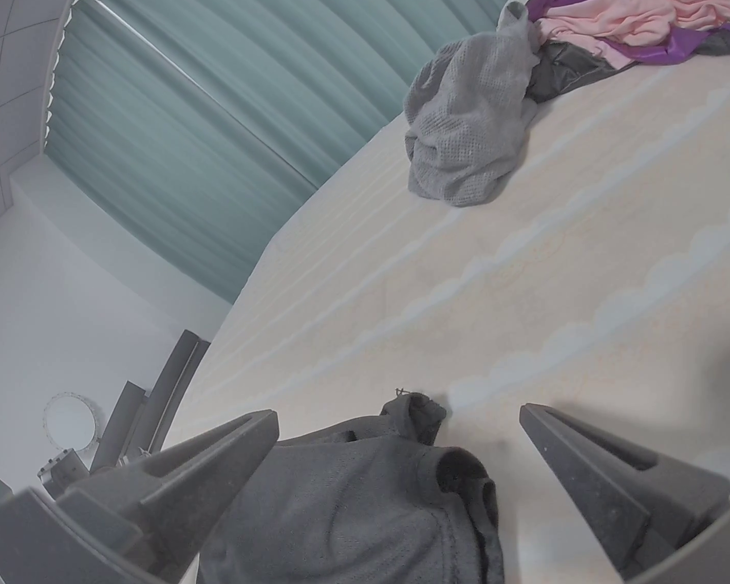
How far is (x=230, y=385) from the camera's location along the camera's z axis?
1.521ft

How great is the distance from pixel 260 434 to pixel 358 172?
766mm

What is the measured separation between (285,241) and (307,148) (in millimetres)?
727

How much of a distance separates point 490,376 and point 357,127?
1486 millimetres

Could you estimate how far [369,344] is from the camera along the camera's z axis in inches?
8.50

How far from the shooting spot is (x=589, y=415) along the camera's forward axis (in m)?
0.078

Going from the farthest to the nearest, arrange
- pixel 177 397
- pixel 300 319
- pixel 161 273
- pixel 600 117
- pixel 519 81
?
pixel 161 273
pixel 177 397
pixel 300 319
pixel 519 81
pixel 600 117

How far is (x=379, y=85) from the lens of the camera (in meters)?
1.119

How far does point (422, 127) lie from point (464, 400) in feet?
0.730

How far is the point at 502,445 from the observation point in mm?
100

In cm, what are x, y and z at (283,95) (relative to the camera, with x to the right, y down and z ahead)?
(-46.2, -104.1, 119.6)

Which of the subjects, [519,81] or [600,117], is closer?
[600,117]

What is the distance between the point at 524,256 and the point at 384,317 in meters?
0.120

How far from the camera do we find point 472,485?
8.8 centimetres

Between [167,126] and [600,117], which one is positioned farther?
[167,126]

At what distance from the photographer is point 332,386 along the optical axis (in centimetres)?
22.2

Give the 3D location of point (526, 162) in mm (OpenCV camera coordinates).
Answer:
(138, -112, 189)

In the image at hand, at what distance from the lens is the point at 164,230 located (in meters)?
1.930

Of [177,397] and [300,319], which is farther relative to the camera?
[177,397]

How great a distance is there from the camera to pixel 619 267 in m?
0.094

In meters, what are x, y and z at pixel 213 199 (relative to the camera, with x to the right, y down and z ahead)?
(-1.079, -0.636, 1.698)

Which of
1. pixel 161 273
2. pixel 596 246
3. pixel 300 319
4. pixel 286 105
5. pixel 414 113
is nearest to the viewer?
pixel 596 246

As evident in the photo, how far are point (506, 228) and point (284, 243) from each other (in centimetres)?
91.6
